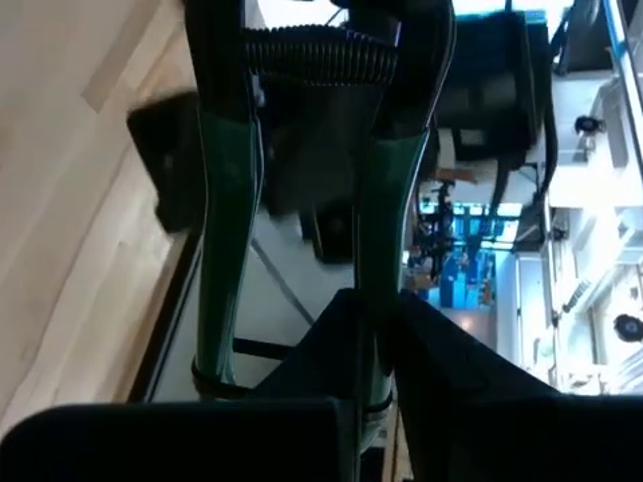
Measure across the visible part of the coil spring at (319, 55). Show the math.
True size ≈ 2.7 cm
Endpoints: (245, 55), (397, 55)
Size in pixels = 397 − 245 = 152 px
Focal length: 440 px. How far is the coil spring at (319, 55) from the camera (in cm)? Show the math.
Distance = focal length × true size ÷ size in pixels = 440 × 2.7 ÷ 152 = 7.8 cm
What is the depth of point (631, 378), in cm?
329.8
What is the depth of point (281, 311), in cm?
305.1
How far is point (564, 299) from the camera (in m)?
4.099
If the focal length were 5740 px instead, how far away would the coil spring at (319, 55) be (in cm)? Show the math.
Distance = focal length × true size ÷ size in pixels = 5740 × 2.7 ÷ 152 = 102.0 cm
